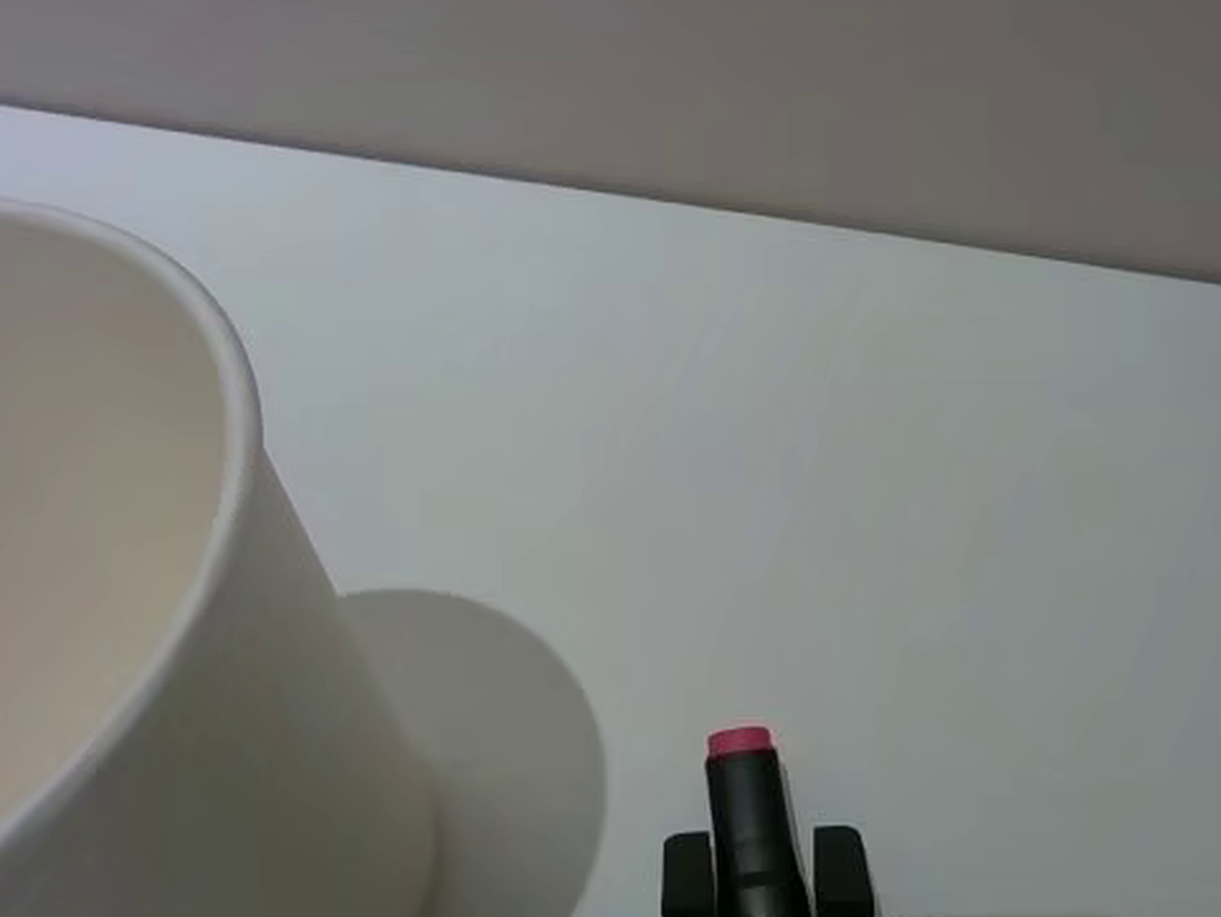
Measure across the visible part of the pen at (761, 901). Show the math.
True size: about 1.3 cm
Edges: (719, 907), (807, 895)
Size in the image = sqrt((807 - 719)^2 + (907 - 895)^2) = 89 px
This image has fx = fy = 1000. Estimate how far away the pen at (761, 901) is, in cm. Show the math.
Depth = focal length * true size / size in the image = 1000 * 1.3 / 89 = 14.6 cm
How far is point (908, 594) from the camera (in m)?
0.210
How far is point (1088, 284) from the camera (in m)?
0.246
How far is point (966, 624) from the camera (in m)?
0.206
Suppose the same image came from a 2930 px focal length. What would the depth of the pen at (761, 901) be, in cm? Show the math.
Depth = focal length * true size / size in the image = 2930 * 1.3 / 89 = 42.8 cm
